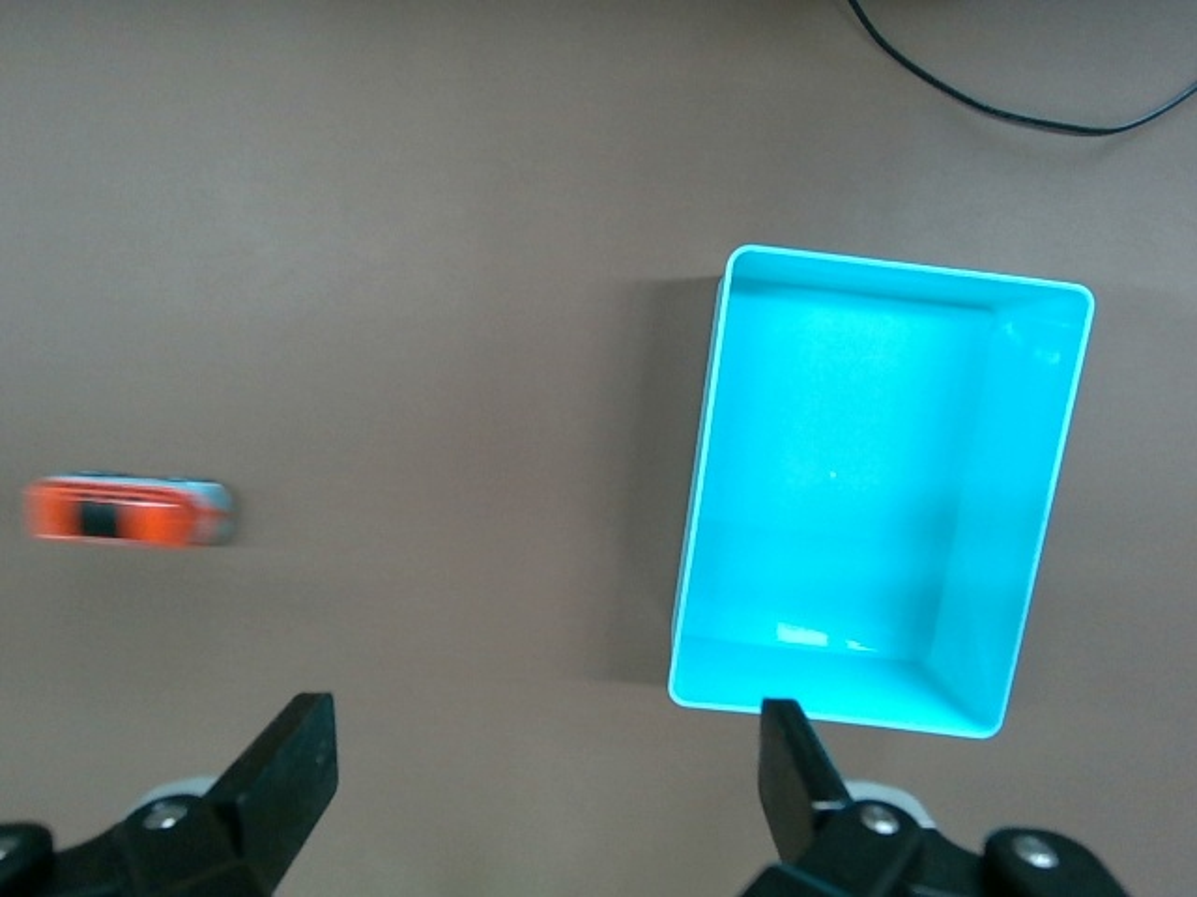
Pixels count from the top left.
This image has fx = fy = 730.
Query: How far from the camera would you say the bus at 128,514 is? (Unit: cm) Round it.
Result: About 55 cm.
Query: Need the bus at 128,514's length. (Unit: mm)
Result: around 177 mm
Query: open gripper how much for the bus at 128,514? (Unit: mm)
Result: roughly 52 mm
